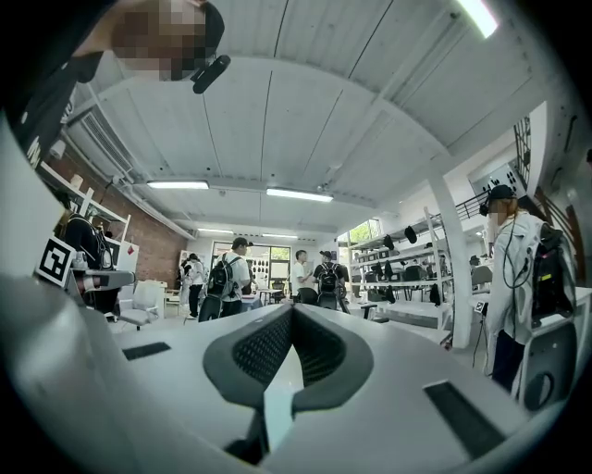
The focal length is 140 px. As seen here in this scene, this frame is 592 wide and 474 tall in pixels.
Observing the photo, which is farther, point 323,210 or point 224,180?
point 323,210

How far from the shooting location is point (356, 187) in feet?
8.861

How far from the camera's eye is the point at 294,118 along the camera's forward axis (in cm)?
141.7

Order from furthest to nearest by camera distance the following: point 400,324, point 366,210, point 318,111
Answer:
point 366,210 → point 400,324 → point 318,111

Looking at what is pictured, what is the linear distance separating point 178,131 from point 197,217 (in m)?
3.123

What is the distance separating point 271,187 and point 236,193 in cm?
120.8

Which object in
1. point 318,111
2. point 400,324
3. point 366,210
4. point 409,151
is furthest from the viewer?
point 366,210

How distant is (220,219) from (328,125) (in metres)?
3.970

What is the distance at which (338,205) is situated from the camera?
3.480 m

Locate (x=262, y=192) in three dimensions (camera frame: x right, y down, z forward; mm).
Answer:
(-610, -835, 2601)

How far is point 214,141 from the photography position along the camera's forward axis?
5.476 ft

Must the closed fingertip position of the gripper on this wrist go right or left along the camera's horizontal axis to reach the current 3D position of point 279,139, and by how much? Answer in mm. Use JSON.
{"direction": "left", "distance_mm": 189}

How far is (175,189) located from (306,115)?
3.262 meters

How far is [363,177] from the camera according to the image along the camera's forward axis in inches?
94.09

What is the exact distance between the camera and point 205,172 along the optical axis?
2.290 metres

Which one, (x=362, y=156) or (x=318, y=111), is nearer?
(x=318, y=111)

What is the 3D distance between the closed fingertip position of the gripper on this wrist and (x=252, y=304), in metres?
2.150

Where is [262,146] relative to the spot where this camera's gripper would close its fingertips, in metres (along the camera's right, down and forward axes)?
(-0.460, -1.364, 1.741)

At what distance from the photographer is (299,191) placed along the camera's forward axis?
7.639 ft

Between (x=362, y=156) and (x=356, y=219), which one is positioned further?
(x=356, y=219)

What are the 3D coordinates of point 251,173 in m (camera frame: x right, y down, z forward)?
(-0.786, -1.138, 2.401)

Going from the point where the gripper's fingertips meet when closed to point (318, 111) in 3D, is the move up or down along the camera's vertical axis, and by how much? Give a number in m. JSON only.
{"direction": "up", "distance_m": 1.510}

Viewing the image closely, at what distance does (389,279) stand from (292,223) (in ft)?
10.647

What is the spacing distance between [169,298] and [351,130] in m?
4.884

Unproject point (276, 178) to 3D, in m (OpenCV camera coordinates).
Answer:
(-0.337, -1.085, 2.536)

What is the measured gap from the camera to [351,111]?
1.269m

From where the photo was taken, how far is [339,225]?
4790 mm
